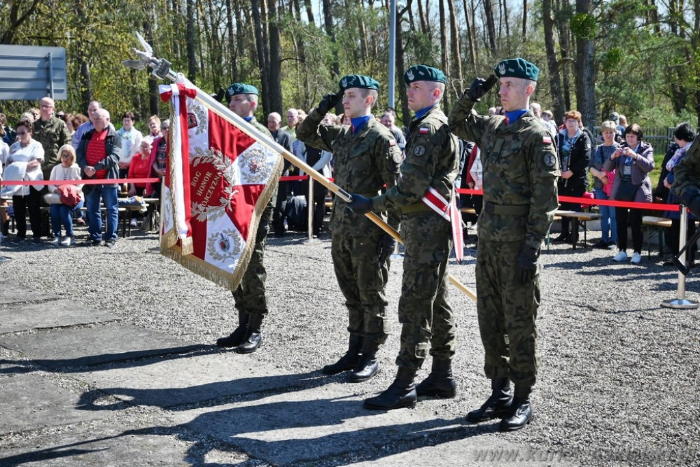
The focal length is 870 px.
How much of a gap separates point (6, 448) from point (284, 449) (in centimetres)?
154

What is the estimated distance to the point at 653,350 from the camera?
23.1 ft

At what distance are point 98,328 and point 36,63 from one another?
27.9ft

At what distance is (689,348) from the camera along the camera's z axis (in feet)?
23.3

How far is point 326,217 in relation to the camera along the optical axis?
1716 cm

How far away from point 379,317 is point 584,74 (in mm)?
18760

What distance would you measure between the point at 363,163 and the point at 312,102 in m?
26.0

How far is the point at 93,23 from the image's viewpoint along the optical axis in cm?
2425

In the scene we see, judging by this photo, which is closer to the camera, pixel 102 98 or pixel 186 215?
pixel 186 215

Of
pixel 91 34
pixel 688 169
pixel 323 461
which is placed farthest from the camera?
pixel 91 34

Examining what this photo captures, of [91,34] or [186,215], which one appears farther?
[91,34]

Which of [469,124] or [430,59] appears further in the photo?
[430,59]

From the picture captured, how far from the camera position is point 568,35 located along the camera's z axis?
37.4m

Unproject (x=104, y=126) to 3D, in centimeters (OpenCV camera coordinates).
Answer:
(-387, -169, 1362)

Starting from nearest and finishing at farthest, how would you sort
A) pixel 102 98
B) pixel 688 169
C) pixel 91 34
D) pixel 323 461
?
pixel 323 461
pixel 688 169
pixel 91 34
pixel 102 98

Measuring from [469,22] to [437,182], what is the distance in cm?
4137

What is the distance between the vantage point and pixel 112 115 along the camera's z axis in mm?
32469

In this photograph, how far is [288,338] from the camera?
7.44 m

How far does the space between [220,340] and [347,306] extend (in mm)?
1315

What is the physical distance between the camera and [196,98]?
5.77 meters

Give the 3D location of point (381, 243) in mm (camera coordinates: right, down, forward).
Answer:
(225, 68, 6117)

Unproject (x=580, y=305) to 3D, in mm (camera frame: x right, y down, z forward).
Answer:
(2378, 742, 8945)

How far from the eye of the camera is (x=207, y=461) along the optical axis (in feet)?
15.1
